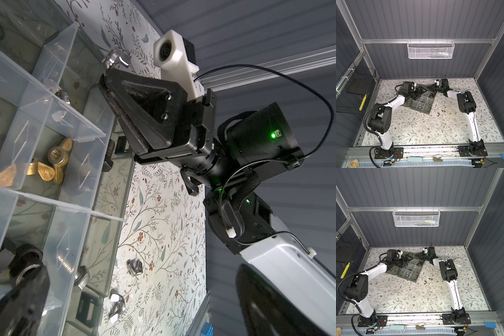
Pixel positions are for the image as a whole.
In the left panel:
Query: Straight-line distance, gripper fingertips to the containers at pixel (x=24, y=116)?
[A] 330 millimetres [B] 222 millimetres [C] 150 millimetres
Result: C
